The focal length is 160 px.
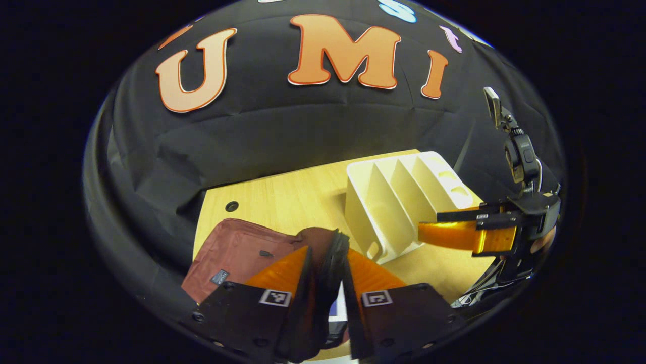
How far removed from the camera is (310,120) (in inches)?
19.45

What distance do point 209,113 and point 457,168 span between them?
5.386 feet

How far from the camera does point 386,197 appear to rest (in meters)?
0.386

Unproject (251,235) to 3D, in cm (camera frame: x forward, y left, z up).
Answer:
(36.8, 18.2, -14.1)

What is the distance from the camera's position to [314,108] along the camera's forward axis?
18.13 inches

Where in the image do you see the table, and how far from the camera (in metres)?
(283, 202), 0.557 metres

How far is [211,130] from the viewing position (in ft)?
1.330

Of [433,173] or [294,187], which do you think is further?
[294,187]

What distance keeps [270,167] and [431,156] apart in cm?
61.2

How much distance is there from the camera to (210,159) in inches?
19.44

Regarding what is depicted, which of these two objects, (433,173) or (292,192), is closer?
(433,173)

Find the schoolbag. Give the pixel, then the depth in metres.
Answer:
[237,250], 0.333 metres

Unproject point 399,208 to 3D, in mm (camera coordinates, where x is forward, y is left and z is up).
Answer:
(333, -177, -55)

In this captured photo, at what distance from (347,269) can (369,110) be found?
23.34 inches

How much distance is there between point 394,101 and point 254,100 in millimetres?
506

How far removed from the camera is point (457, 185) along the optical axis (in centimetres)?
36.9

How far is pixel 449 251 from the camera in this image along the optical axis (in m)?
0.358

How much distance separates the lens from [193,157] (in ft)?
1.489

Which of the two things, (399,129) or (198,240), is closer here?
(198,240)
